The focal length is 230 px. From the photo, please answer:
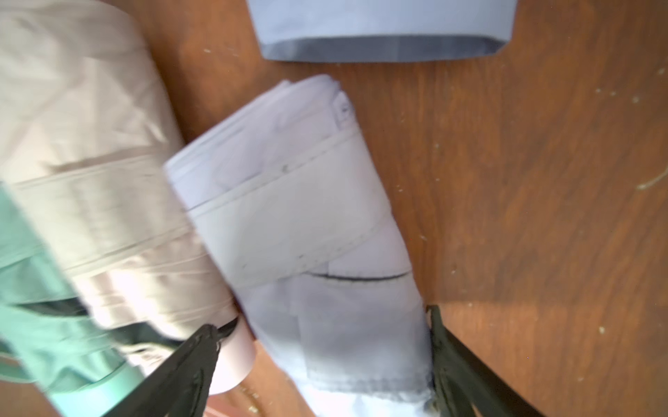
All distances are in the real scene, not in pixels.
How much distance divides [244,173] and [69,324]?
0.12 metres

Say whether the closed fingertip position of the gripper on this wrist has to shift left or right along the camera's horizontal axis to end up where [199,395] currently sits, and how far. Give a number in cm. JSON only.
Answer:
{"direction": "left", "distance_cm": 4.6}

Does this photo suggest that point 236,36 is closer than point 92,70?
No

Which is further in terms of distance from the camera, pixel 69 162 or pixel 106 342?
pixel 106 342

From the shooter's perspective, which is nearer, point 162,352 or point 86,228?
point 86,228

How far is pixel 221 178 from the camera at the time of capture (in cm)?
7.6

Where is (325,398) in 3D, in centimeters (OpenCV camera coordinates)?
(0.0, 6.7, 8.7)

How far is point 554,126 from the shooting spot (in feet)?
0.28

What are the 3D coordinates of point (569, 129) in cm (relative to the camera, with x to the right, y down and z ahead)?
(8.9, -2.6, 8.5)

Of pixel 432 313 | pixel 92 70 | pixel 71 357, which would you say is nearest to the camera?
pixel 92 70

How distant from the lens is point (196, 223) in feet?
0.27

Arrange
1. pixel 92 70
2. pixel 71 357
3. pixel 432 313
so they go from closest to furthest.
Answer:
1. pixel 92 70
2. pixel 432 313
3. pixel 71 357

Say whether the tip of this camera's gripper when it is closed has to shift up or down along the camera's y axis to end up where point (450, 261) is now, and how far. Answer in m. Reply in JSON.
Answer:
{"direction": "up", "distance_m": 0.028}

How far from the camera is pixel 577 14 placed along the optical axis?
7.7 cm

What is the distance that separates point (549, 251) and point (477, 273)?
29mm

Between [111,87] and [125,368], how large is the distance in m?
0.13

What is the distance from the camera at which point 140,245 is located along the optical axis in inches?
3.30

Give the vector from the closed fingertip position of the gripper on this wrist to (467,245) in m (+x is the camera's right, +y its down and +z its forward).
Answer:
(0.061, -0.035, 0.006)

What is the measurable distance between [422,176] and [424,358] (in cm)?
6.3

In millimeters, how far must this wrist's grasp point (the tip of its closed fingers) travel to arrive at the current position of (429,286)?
51

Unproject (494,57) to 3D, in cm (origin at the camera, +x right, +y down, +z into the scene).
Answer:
(6.0, -4.9, 8.3)

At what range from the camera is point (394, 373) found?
8.1 centimetres

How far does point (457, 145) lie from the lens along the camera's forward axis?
91 mm

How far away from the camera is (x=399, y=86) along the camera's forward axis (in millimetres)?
89

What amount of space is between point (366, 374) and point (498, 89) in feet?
0.35

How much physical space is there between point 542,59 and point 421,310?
0.09 m

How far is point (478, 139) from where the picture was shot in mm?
90
